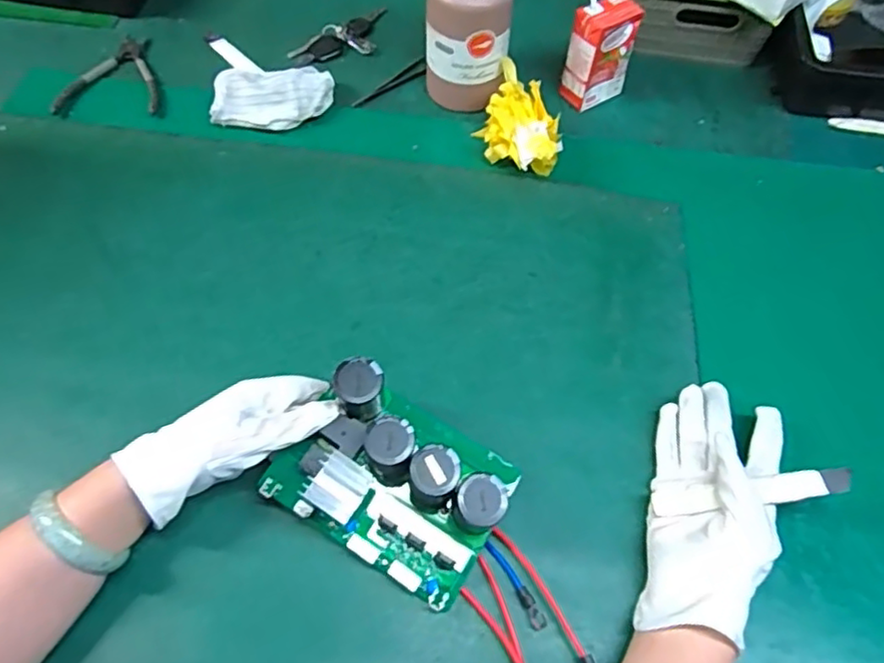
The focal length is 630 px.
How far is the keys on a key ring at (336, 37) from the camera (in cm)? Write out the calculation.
Edge pixels: (287, 57), (386, 10)
Real size across the line of sight ≈ 13.5 cm
Size in the image = √((386 − 287)² + (57 − 10)²) = 110 px
Depth = focal length × real size ÷ size in the image = 630 × 13.5 ÷ 110 = 77.3 cm
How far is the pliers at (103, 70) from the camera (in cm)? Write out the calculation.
Edge pixels: (49, 106), (161, 106)
Real size across the line of sight ≈ 12.7 cm
Size in the image = 161 − 49 = 112 px
Depth = focal length × real size ÷ size in the image = 630 × 12.7 ÷ 112 = 71.4 cm
